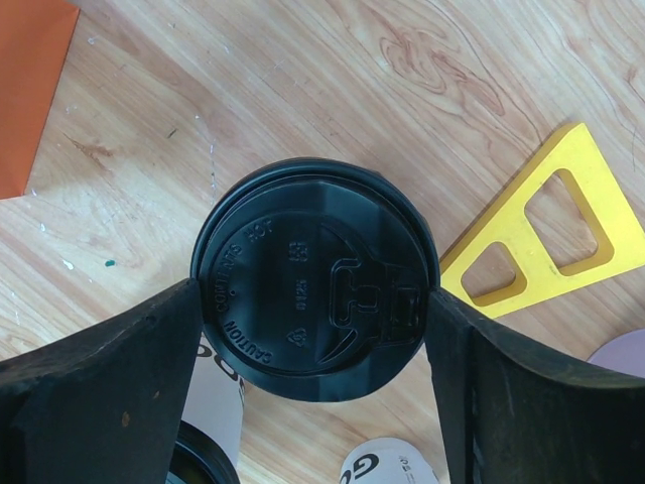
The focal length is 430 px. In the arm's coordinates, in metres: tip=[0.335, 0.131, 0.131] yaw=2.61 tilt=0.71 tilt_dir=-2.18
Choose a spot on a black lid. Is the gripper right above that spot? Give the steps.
Black lid: pixel (316, 271)
Going straight down, the gripper lands at: (312, 291)
Gap right in the image ≈ 0.001 m
Gap up in the image ≈ 0.008 m
Image right, in the arm's axes = (cos(yaw), sin(yaw)) = (cos(2.61), sin(2.61)) = (-0.862, 0.507)
Image up, in the arm's axes = (-sin(yaw), cos(yaw)) = (-0.507, -0.862)
Move = gap right * image right + gap up * image up = 0.001 * (-0.862, 0.507) + 0.008 * (-0.507, -0.862) = (-0.005, -0.006) m
New position = tip + move = (0.335, 0.131) + (-0.005, -0.006) = (0.330, 0.125) m
Length of the move = sqrt((-0.005)^2 + (-0.006)^2) = 0.008 m
Lined up (within 0.02 m)? 0.008 < 0.02, so yes
